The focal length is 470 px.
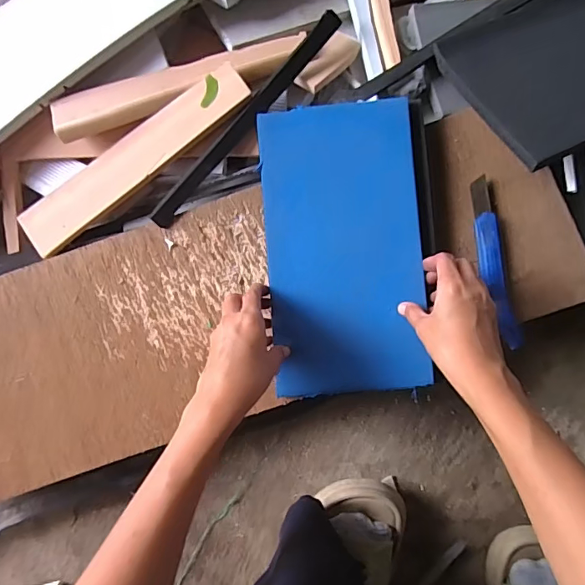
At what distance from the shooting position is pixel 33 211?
1.696ft

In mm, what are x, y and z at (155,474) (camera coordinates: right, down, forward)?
(-95, 127, 328)

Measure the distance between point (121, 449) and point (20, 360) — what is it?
5.65 inches

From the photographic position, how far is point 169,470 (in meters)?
0.33

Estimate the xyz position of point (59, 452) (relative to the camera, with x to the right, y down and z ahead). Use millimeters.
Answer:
(-242, 167, 490)

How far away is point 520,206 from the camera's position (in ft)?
1.56

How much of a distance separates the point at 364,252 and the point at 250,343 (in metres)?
0.15

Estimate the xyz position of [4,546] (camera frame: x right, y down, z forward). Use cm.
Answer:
(-32.9, 29.0, 53.9)

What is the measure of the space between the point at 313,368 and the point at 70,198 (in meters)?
0.32

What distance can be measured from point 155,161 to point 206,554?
441 millimetres

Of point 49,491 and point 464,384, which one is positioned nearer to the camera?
point 464,384

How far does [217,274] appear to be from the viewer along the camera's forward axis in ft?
1.63

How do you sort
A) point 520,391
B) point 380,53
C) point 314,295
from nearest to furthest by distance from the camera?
point 520,391 → point 314,295 → point 380,53

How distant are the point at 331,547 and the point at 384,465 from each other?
0.14 meters

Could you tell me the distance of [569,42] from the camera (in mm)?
512

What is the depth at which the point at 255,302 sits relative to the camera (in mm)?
418

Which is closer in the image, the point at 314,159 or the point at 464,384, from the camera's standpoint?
the point at 464,384

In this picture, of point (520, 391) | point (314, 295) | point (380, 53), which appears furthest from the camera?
point (380, 53)

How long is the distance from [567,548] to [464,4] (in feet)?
1.72

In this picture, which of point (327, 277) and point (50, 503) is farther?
point (50, 503)

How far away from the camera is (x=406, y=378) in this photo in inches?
17.51

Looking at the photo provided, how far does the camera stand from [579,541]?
278 millimetres

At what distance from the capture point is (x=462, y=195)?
48.3 centimetres
